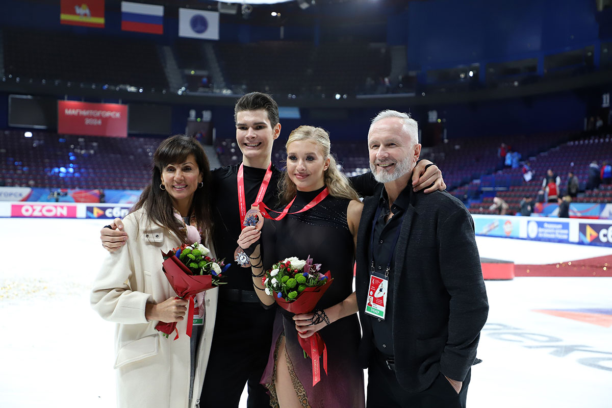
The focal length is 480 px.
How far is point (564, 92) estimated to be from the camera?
877 inches

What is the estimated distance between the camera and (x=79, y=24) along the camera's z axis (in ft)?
80.1

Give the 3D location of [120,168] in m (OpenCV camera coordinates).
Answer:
(-9.53, -1.84, 24.66)

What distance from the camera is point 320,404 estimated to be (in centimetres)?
209

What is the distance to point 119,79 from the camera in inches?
1047

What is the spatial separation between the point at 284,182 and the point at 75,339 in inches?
130

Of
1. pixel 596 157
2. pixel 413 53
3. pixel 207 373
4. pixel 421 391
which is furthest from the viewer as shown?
pixel 413 53

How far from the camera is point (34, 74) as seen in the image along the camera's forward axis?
25.0m

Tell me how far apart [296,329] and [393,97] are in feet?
79.1

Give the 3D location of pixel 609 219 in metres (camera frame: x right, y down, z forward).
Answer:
(8.34, 0.41, 13.20)

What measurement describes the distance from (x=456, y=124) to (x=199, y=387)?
26018 millimetres

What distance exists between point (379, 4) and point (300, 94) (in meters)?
7.51

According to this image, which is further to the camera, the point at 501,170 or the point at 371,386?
the point at 501,170

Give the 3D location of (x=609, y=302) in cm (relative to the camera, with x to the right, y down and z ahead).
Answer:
(422, 136, 669)

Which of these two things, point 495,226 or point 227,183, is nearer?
point 227,183

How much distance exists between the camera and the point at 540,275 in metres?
8.70

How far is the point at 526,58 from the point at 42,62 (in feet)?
80.9

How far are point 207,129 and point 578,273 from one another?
21983mm

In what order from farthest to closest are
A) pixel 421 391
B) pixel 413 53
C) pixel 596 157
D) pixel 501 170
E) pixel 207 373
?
pixel 413 53 > pixel 501 170 > pixel 596 157 > pixel 207 373 > pixel 421 391

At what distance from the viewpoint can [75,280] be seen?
7145 mm

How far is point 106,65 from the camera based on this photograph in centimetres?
2659

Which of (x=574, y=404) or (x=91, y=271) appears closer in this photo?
(x=574, y=404)

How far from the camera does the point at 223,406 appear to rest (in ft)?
7.72
